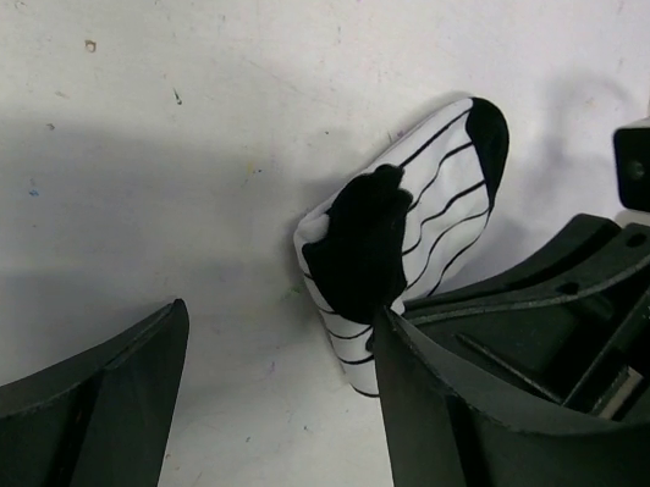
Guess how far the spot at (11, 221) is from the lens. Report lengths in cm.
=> 11.4 centimeters
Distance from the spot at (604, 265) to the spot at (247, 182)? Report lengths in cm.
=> 14.4 centimeters
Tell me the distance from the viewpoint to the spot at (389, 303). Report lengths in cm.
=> 17.6 centimeters
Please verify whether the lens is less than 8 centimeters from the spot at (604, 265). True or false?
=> False
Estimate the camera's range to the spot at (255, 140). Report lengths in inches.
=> 6.2 inches
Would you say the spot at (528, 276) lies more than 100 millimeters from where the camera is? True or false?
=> True
